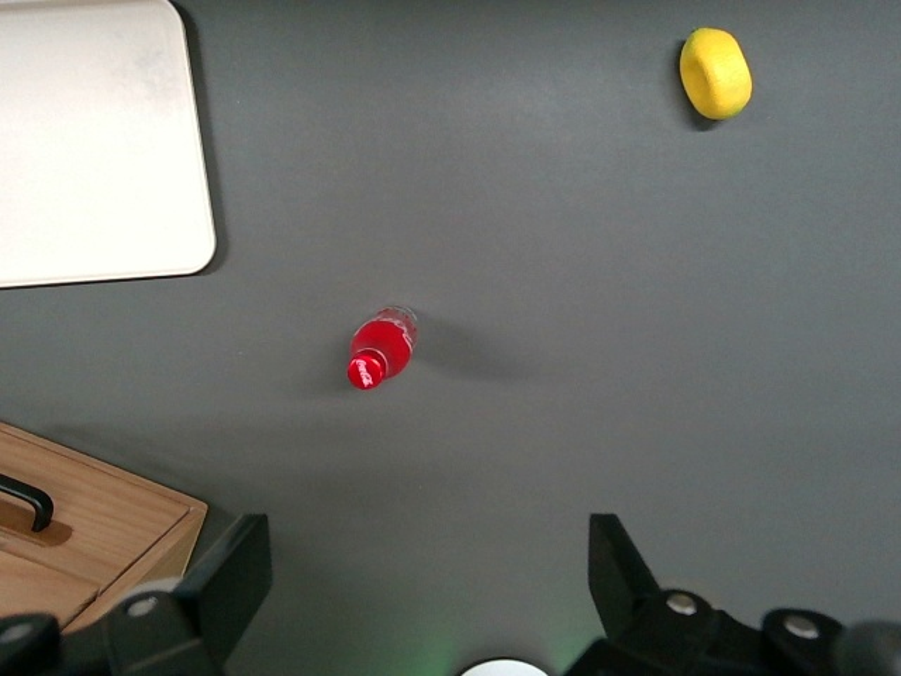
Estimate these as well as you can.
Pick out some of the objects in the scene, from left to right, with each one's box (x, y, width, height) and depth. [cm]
white tray: [0, 0, 215, 287]; 55.4 cm
wooden box: [0, 424, 207, 207]; 52.4 cm
red bottle: [348, 306, 69, 84]; 43.0 cm
yellow lemon: [680, 28, 72, 92]; 49.2 cm

